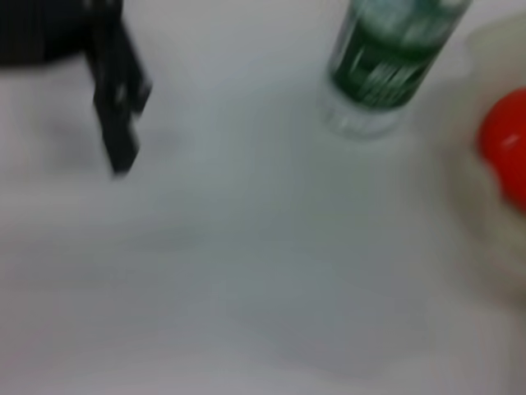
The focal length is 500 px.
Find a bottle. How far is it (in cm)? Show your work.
Position in the image: (386, 67)
Endpoints: (341, 27), (424, 79)
Apparent size = sqrt((424 - 341)**2 + (79 - 27)**2) = 98 px
Real size ~ 5.8 cm
Distance = focal length * real size / apparent size = 500 * 5.8 / 98 = 29.6 cm
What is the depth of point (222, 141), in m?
0.336
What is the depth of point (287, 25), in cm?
39.8
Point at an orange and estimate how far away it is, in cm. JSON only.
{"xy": [505, 140], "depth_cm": 30.4}
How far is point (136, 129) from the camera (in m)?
0.330
